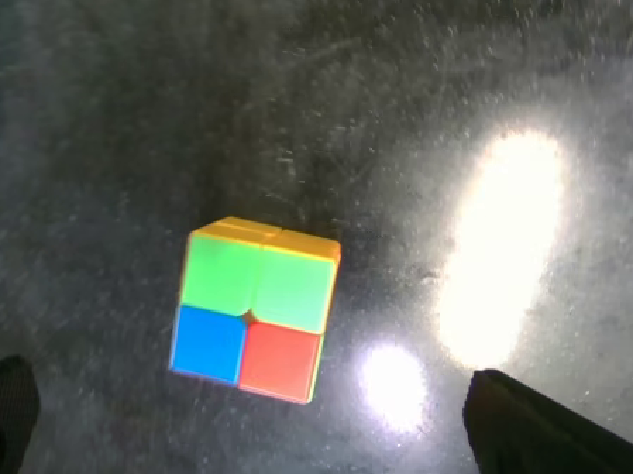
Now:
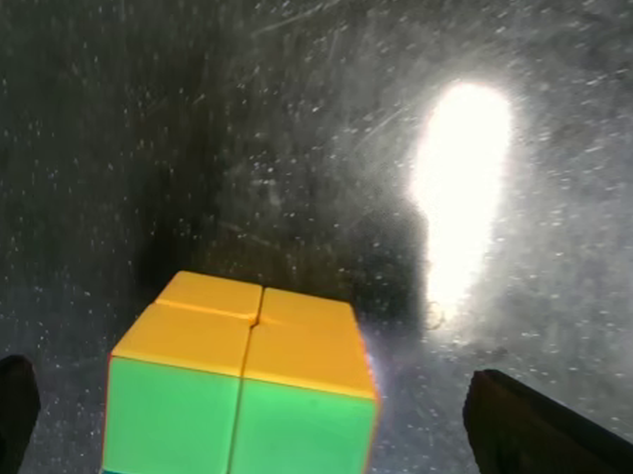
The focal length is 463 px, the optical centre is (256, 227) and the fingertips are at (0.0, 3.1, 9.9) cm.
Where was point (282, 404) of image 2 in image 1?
[285, 264]
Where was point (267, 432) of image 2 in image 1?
[276, 279]
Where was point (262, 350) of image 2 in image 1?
[275, 241]
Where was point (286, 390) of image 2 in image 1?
[287, 257]
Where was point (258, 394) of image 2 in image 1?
[272, 259]
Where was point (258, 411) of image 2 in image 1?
[271, 268]
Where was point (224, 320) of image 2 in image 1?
[255, 233]
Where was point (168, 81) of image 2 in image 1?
[228, 96]
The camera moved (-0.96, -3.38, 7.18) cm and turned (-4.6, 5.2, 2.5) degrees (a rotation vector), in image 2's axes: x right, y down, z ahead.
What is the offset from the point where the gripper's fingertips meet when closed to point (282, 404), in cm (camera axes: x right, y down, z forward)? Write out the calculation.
Match in image 1: (285, 264)
Lens distortion: small
Without the rotation = (285, 264) rotated by (4.6, -5.2, -2.5) degrees = (244, 226)
Shift in y = 226 - 404 = -178 px
Pixels from centre = 226 - 227 = -1 px
Depth = (focal length * move down - pixels from centre * move ahead) / shift = (463 * (-3.38) - (-1) * 7.18) / (-178) = (-1564.94 - (-7.18)) / (-178) = -1557.76 / (-178) = 8.8 cm
Right of the camera = (x - centre x) * depth / focal length = (282 - 256) * 8.8 / 463 = 0.5 cm
Down from the camera = (y - centre y) * depth / focal length = (404 - 227) * 8.8 / 463 = 3.4 cm
Offset = (right, down, depth) - fingertips = (0.5, 3.4, 8.8) - (0.0, 3.1, 9.9) = (0.5, 0.3, -1.1) cm
Between the fingers? yes
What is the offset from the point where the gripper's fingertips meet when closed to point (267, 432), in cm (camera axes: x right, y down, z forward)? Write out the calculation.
Match in image 1: (276, 279)
Lens distortion: small
Without the rotation = (276, 279) rotated by (4.6, -5.2, -2.5) degrees = (235, 242)
Shift in y = 242 - 432 = -190 px
Pixels from centre = 242 - 227 = 15 px
Depth = (focal length * move down - pixels from centre * move ahead) / shift = (463 * (-3.38) - 15 * 7.18) / (-190) = (-1564.94 - 107.7) / (-190) = -1672.64 / (-190) = 8.8 cm
Right of the camera = (x - centre x) * depth / focal length = (267 - 256) * 8.8 / 463 = 0.2 cm
Down from the camera = (y - centre y) * depth / focal length = (432 - 227) * 8.8 / 463 = 3.9 cm
Offset = (right, down, depth) - fingertips = (0.2, 3.9, 8.8) - (0.0, 3.1, 9.9) = (0.2, 0.8, -1.1) cm
Between the fingers? yes
